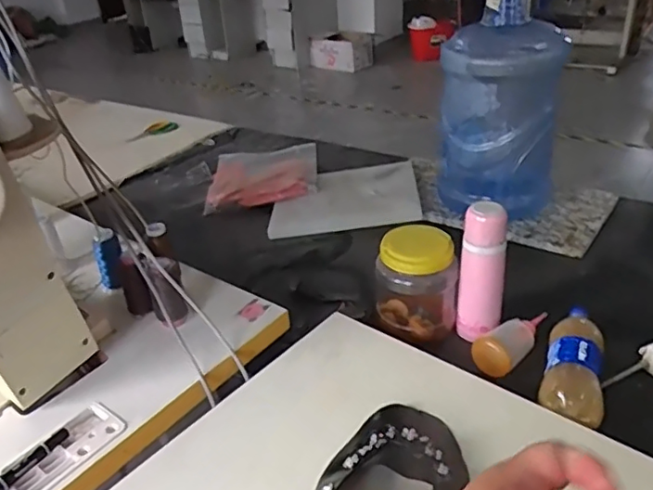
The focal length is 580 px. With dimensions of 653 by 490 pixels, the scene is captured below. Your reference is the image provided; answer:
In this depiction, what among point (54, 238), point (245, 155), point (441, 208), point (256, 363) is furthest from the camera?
point (245, 155)

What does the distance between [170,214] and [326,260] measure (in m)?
0.445

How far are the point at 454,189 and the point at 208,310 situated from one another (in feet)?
2.141

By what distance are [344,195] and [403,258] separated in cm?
41.3

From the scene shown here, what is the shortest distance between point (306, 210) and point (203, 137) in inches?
25.72

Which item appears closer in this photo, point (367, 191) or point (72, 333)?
point (72, 333)

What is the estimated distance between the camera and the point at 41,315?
2.467ft

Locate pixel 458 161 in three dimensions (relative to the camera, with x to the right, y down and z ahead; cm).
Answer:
(27.6, -17.4, 122.9)

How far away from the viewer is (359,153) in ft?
5.324

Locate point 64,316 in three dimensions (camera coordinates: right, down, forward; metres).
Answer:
(-0.360, 0.099, 0.782)

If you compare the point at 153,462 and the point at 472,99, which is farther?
the point at 472,99

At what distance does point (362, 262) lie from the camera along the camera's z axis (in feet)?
3.952

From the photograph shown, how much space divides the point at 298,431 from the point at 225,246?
61.0cm

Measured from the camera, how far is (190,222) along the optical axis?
1.351 metres

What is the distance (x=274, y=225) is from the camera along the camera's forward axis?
4.192ft

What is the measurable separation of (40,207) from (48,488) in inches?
28.68

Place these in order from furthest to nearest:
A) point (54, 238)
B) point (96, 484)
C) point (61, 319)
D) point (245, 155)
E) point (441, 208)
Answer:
point (245, 155), point (441, 208), point (54, 238), point (61, 319), point (96, 484)

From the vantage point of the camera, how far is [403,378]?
2.634ft

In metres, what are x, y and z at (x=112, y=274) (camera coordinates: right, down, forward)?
(-0.373, 0.051, 0.996)

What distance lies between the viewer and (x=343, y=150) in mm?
1624

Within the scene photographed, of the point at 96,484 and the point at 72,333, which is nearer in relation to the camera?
the point at 96,484

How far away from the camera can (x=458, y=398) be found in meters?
0.776

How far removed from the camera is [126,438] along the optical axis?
74.2 cm
